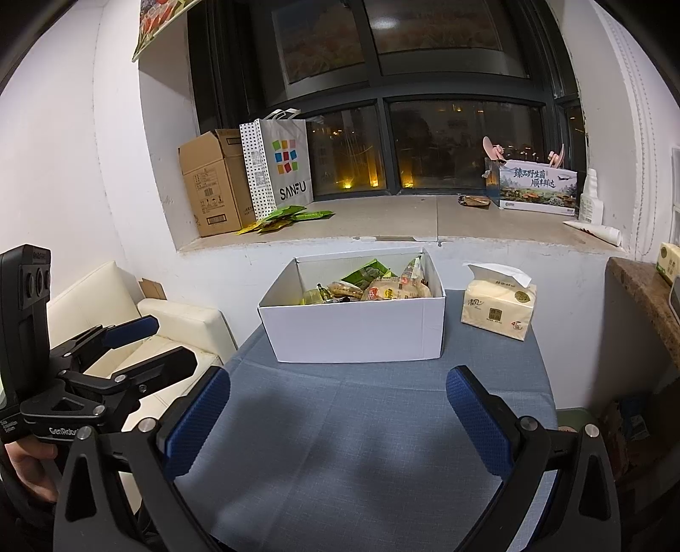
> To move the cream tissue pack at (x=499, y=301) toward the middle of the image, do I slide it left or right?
left
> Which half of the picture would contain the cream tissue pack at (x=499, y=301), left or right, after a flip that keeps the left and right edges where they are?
right
